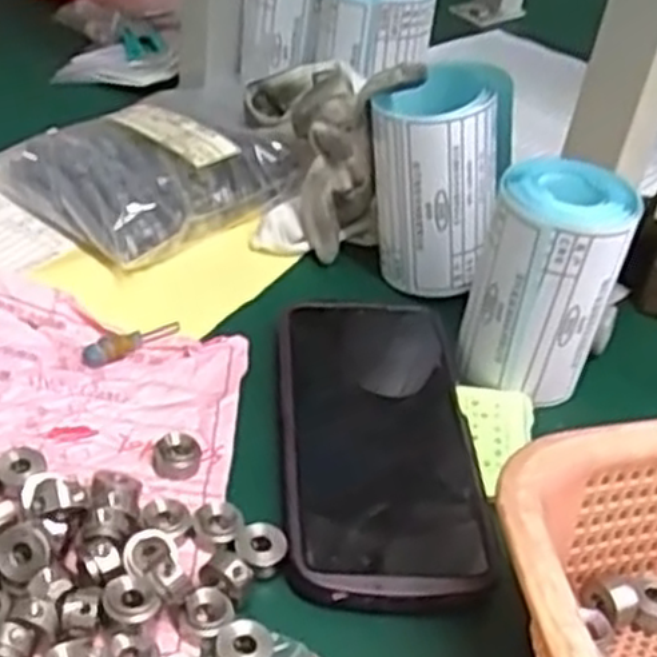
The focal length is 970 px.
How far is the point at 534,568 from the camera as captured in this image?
287 mm

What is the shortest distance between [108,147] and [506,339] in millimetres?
254

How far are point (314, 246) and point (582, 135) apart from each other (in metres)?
0.147

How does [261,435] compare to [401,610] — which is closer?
[401,610]

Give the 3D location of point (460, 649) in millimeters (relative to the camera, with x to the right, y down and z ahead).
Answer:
(46, 112, 338)

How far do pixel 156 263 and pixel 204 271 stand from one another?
0.028 metres

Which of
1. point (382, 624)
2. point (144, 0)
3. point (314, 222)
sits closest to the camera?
point (382, 624)

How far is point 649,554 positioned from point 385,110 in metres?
0.234

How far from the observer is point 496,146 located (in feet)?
1.528

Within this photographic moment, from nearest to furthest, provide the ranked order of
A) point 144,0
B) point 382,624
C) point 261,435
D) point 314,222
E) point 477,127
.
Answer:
point 382,624, point 261,435, point 477,127, point 314,222, point 144,0

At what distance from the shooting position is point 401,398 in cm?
54.8

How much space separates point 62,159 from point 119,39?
0.722 feet

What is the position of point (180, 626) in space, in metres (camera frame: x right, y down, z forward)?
(-0.052, 0.105, 0.335)

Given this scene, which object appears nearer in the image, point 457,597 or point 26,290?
point 457,597

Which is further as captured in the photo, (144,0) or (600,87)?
(144,0)

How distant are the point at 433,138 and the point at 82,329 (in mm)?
185

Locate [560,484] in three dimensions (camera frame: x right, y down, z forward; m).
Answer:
(0.078, 0.053, 0.333)

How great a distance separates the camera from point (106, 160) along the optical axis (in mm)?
535

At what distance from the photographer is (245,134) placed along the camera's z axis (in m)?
0.570

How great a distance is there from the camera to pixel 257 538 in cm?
36.4

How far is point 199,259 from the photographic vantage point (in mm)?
522

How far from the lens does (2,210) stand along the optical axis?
1.745 feet

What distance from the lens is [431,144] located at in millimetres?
454
